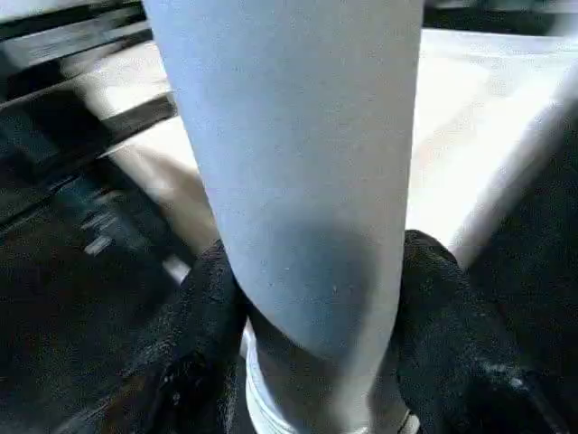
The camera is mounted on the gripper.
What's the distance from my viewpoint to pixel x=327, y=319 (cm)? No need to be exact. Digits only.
7
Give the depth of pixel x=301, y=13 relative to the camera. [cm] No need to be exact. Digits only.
4
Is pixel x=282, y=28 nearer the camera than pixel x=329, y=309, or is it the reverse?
pixel x=282, y=28
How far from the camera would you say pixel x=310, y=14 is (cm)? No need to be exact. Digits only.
4
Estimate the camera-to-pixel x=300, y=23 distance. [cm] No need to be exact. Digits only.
4
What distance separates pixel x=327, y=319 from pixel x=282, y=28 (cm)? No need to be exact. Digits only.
5
